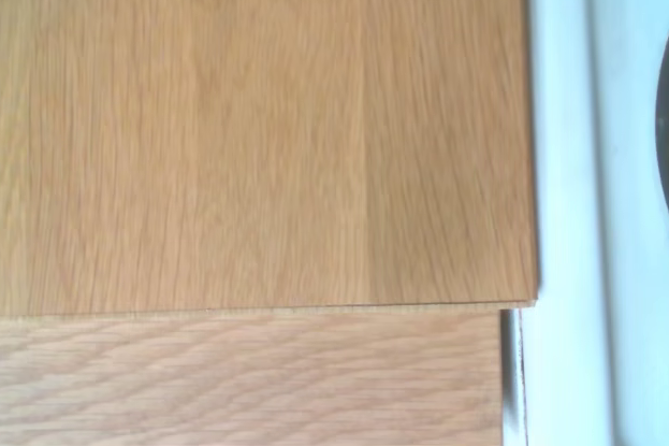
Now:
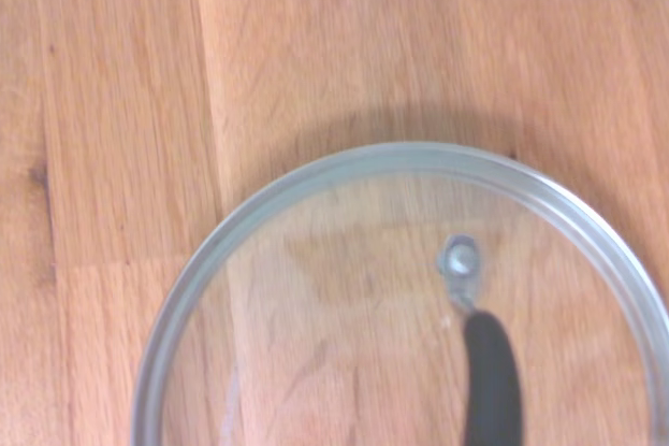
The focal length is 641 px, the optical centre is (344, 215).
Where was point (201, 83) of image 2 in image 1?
out of view
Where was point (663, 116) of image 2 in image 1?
out of view
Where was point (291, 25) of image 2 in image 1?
out of view
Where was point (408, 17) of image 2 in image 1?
out of view
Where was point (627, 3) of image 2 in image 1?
out of view
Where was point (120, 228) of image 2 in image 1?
out of view
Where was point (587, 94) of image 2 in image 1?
out of view
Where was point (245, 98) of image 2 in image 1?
out of view
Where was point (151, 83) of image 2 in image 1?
out of view
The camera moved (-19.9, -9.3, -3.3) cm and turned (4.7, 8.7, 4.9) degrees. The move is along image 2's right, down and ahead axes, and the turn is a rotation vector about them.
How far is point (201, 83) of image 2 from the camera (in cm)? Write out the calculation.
In image 1: out of view, so can't triangulate
Depth ≈ 23.0 cm
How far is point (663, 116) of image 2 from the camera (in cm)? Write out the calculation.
In image 1: out of view, so can't triangulate
Depth ≈ 25.7 cm
